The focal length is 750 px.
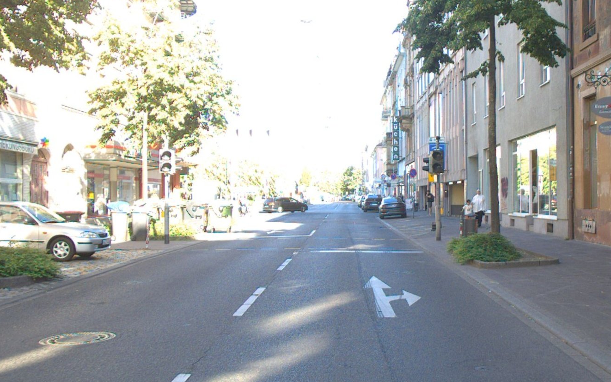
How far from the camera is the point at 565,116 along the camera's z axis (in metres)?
21.3

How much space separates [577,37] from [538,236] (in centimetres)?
587

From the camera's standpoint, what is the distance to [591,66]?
757 inches

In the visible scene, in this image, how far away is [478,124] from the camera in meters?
35.4

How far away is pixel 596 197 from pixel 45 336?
15876 mm

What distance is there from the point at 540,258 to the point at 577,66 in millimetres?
7334

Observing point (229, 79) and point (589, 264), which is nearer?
point (589, 264)

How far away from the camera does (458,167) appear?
43.0 metres

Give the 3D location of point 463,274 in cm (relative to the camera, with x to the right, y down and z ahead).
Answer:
(309, 156, 1442)

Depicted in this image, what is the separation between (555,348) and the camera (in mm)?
7499

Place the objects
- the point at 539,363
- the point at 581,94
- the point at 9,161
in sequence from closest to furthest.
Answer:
the point at 539,363
the point at 581,94
the point at 9,161

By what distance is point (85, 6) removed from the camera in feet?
49.5

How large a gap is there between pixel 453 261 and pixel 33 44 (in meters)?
10.2

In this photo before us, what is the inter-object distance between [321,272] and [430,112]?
4448 centimetres

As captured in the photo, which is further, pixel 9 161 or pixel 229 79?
pixel 229 79

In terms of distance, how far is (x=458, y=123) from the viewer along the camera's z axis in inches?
1646

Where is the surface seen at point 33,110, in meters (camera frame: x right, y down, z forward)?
(-10.81, -3.06, 30.80)

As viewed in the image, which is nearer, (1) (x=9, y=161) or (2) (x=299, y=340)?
(2) (x=299, y=340)

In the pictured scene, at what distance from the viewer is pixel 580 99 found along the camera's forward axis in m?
20.3

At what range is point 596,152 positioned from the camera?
20.0 m

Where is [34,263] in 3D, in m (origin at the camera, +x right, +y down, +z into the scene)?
(-4.89, 1.25, 14.02)

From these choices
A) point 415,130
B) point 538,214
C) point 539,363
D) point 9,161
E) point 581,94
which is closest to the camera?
point 539,363

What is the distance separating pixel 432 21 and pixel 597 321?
10230 mm
